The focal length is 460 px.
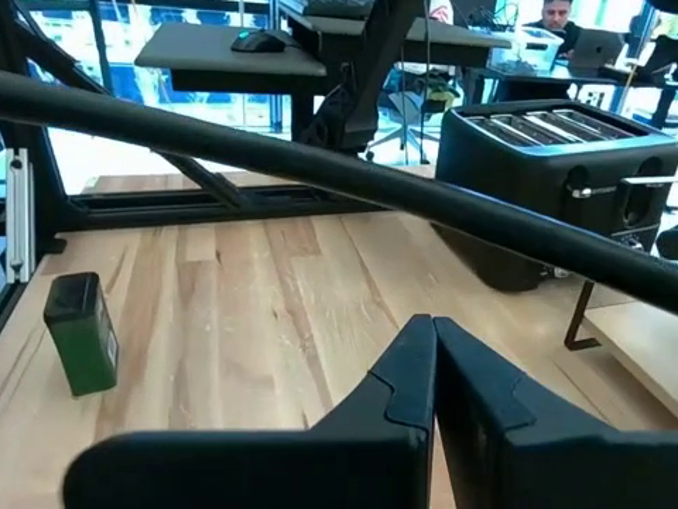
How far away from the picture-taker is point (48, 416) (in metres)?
0.38

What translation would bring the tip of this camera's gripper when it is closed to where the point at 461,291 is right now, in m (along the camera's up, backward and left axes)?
(-0.025, -0.418, -0.121)

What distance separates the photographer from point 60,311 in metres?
0.35

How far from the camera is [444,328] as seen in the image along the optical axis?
9.6cm

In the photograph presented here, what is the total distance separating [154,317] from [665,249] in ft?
1.50

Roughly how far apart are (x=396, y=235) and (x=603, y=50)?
257.8 centimetres

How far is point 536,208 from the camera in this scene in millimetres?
468

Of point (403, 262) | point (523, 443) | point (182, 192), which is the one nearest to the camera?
point (523, 443)

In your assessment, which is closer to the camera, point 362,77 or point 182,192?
point 362,77

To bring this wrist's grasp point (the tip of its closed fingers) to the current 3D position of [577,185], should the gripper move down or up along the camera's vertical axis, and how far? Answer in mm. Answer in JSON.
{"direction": "up", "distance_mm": 92}

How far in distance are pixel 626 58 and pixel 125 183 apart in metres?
2.97

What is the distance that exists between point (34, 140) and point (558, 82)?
245.6 centimetres

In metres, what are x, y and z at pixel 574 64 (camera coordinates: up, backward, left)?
(1.075, -2.456, -1.327)

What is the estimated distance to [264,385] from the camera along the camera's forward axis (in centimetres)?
40.3

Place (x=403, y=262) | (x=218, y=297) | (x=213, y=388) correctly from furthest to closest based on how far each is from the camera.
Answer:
1. (x=403, y=262)
2. (x=218, y=297)
3. (x=213, y=388)

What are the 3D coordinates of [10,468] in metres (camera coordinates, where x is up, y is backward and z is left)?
(-0.148, -0.338, 0.225)

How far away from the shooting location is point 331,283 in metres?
0.54

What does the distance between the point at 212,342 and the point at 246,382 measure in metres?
0.06

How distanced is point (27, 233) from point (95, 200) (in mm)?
128

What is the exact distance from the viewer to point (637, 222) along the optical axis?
1.686ft

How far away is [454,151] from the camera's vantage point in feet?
1.92

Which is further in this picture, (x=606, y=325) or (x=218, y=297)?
(x=218, y=297)

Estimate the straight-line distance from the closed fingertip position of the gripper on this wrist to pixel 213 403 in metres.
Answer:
0.32

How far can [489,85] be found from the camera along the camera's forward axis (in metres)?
2.28

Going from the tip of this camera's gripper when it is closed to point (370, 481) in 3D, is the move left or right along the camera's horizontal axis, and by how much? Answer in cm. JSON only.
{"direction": "left", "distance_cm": 2.0}

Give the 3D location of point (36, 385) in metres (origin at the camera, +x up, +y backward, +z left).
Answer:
(-0.108, -0.404, 0.249)

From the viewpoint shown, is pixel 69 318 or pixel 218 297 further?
pixel 218 297
